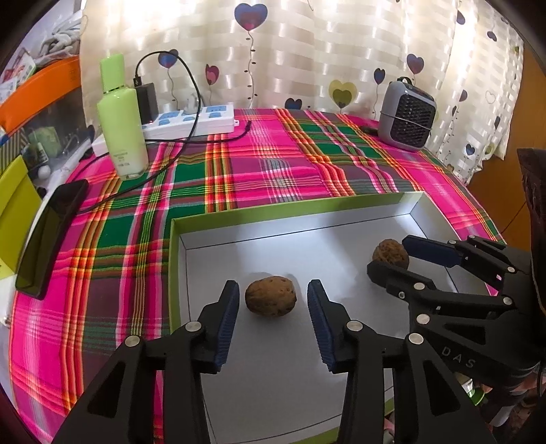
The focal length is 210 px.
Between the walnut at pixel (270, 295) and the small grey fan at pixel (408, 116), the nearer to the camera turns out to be the walnut.
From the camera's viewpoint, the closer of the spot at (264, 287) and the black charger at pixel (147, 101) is the spot at (264, 287).
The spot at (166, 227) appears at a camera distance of 0.167 meters.
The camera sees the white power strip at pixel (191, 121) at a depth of 0.264 meters.
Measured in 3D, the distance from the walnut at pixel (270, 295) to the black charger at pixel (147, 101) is 0.328 meters.
